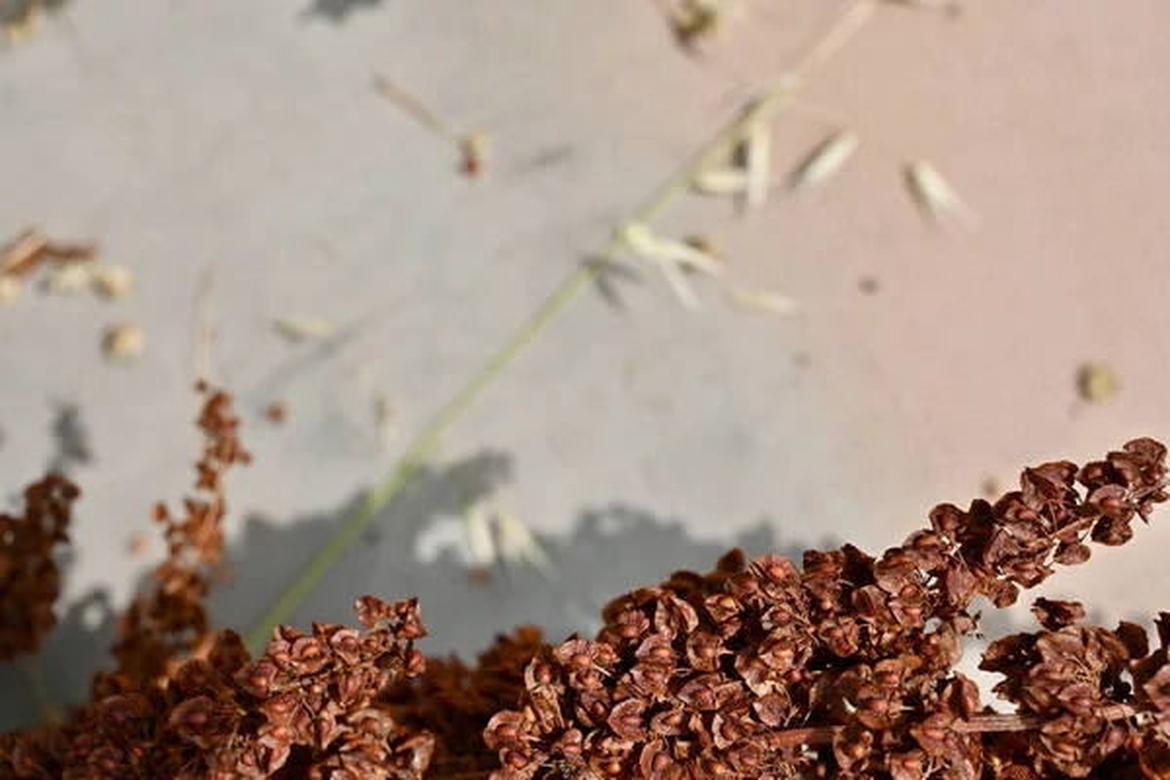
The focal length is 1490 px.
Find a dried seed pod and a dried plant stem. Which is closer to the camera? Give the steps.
Dried seed pod: at (757, 162), depth ≈ 26.5 cm
Dried plant stem: at (958, 728), depth ≈ 17.6 cm
Depths: 17.6 < 26.5
Answer: dried plant stem
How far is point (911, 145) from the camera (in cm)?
26.1
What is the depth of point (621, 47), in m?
0.266
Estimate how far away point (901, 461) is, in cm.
26.2
